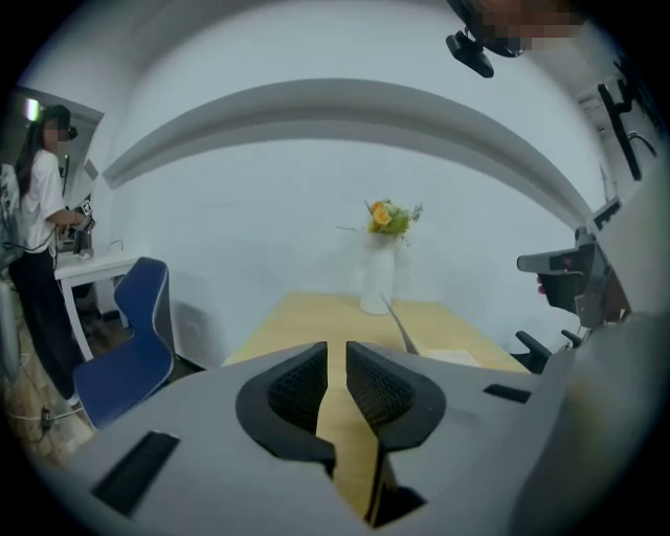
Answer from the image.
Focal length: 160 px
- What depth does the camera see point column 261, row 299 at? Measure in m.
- Roughly 0.627 m
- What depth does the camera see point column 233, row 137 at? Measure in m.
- Roughly 0.527 m
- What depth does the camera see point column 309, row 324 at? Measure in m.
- Roughly 0.380 m
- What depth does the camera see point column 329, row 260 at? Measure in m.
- Roughly 0.584 m
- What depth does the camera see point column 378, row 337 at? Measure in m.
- Roughly 0.345 m
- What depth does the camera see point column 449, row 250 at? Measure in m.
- Roughly 0.548 m
